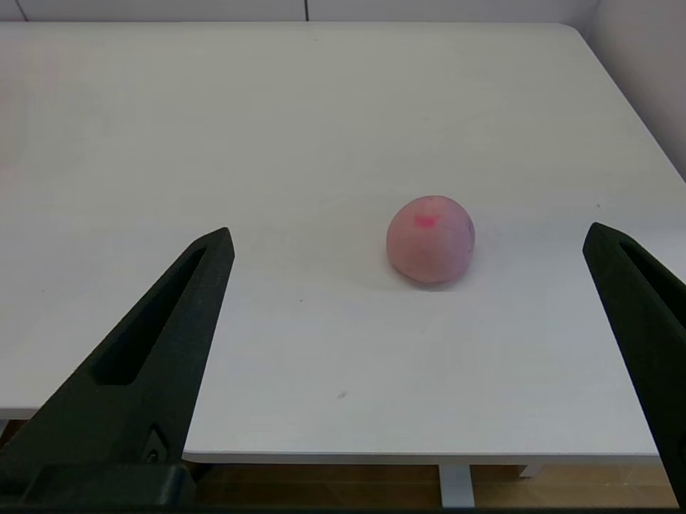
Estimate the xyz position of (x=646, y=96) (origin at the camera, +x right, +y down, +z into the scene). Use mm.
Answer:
(310, -165, 454)

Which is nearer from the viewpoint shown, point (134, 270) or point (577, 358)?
point (577, 358)

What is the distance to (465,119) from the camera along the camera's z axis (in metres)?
0.43

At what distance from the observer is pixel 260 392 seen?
0.25 m

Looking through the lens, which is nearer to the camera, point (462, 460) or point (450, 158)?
point (462, 460)

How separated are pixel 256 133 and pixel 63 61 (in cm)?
29.4

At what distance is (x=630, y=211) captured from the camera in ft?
1.11

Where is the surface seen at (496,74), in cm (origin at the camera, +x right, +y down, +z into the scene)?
(16.7, -19.9, 49.4)

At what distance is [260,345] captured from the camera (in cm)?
27.4

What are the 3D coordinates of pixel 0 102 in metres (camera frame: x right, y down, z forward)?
(-0.350, -0.158, 0.488)

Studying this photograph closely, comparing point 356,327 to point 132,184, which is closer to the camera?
point 356,327

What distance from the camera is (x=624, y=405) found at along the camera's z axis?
23.6cm

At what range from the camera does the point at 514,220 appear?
0.34 metres

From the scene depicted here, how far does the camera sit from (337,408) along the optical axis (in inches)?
9.63

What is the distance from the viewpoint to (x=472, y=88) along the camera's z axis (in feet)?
1.56

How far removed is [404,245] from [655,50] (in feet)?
1.21

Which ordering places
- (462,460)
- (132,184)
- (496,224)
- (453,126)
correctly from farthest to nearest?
(453,126) > (132,184) > (496,224) > (462,460)

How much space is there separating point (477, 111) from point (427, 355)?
11.04 inches

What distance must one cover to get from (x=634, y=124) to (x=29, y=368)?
0.52 meters

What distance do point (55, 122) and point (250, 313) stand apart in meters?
0.32

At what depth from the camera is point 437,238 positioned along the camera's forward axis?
27.9 centimetres

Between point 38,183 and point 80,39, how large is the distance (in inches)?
11.83

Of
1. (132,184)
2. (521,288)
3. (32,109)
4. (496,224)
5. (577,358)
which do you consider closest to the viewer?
(577,358)
